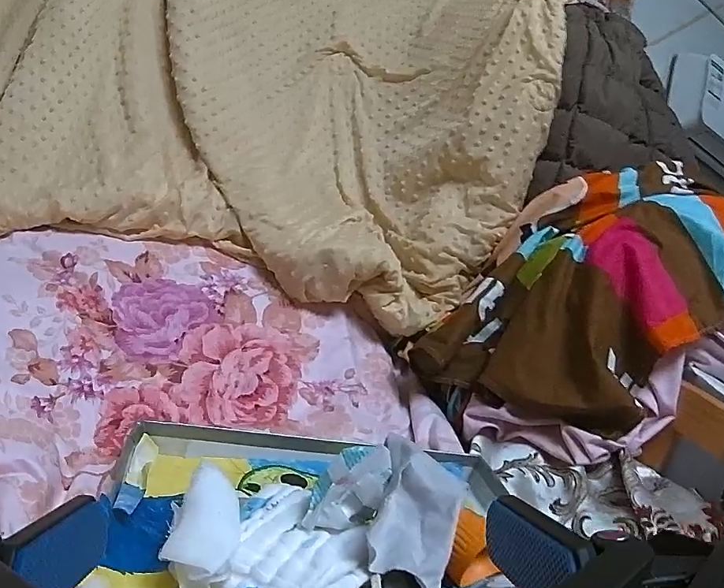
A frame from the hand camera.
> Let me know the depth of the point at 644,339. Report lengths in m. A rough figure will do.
0.60m.
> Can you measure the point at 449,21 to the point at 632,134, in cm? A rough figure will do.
36cm.
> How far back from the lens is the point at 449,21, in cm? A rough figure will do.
96cm.
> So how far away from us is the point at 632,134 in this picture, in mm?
902mm.
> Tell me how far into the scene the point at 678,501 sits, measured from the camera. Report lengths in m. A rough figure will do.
0.50m.
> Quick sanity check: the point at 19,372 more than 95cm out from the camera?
Nope.
